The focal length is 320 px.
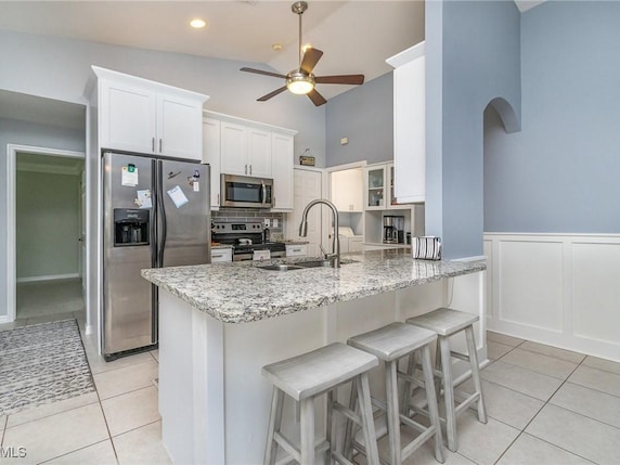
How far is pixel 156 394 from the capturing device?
6.75ft

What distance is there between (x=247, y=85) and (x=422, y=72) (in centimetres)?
281

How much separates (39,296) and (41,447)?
4.17 meters

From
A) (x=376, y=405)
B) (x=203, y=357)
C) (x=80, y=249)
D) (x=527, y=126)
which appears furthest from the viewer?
(x=80, y=249)

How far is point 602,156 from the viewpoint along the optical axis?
9.19 ft

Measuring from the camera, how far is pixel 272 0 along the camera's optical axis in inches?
117

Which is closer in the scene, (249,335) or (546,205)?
(249,335)

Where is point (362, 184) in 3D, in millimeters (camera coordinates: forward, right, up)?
(5186, 846, 776)

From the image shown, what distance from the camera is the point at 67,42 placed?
9.85 feet

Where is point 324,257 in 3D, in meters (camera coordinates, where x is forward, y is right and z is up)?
(2.11, 0.09, -0.17)

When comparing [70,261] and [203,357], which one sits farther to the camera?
[70,261]

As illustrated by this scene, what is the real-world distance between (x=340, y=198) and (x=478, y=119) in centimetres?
324

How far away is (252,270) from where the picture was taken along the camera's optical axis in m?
1.64

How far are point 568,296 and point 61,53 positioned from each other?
5269mm

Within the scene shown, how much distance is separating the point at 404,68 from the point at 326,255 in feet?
5.37

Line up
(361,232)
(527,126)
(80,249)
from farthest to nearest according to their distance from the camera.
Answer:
(80,249), (361,232), (527,126)

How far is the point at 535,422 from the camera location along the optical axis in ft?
6.01

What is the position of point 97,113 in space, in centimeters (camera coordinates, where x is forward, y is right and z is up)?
(270, -188, 105)

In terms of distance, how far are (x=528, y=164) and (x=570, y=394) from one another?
6.83ft

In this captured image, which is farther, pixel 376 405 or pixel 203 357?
pixel 376 405

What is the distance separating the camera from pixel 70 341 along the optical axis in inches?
114

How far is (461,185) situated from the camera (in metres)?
2.40

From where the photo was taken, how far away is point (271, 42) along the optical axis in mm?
3868
